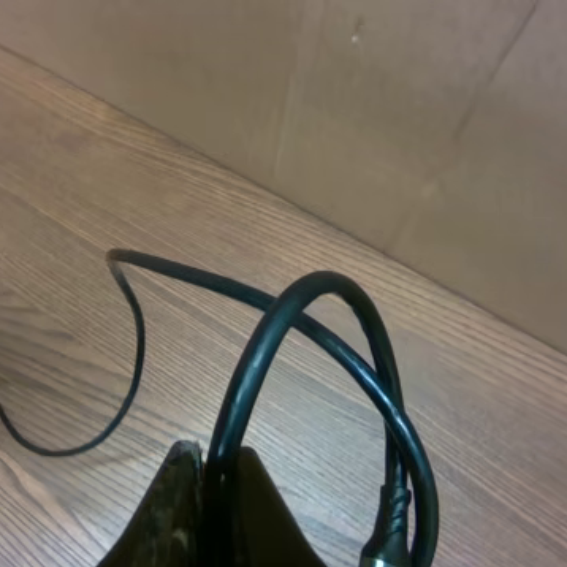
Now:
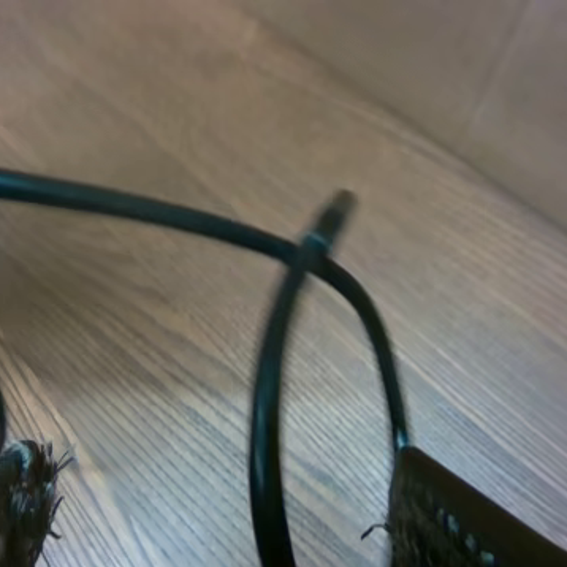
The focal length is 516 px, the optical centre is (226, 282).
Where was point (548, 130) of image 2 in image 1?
[321, 169]
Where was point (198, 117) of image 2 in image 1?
[69, 186]
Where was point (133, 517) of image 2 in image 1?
[75, 510]
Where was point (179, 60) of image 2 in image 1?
[44, 141]
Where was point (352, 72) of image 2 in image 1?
[185, 138]
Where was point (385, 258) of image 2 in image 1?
[233, 274]
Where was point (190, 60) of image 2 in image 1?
[54, 140]
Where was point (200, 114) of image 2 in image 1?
[70, 183]
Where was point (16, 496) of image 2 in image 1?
on the gripper
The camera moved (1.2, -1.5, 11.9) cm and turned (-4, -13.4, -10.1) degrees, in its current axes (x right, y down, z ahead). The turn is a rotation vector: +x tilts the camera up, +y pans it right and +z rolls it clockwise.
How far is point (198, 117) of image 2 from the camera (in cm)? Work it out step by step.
Same point in image 1: (69, 186)
Lens distortion: small
Corrected for the turn = (69, 186) rotated by (4, 13.4, 10.1) degrees = (214, 137)
Disparity in y = 137 - 117 = 20 px
Pixels from centre = 137 - 282 = -145 px
Depth = (focal length · move down - pixels from centre · move ahead) / disparity = (516 · (-1.5) - (-145) · 11.9) / 20 = (-774 - (-1725.5)) / 20 = 951.5 / 20 = 47.6 cm
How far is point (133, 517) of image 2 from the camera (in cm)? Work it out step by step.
Same point in image 1: (75, 510)
Lens distortion: small
Corrected for the turn = (75, 510) rotated by (4, 13.4, 10.1) degrees = (170, 442)
Disparity in y = 442 - 517 = -75 px
Pixels from centre = 442 - 282 = 160 px
Depth = (focal length · move down - pixels from centre · move ahead) / disparity = (516 · (-1.5) - 160 · 11.9) / (-75) = (-774 - 1904) / (-75) = -2678 / (-75) = 35.7 cm
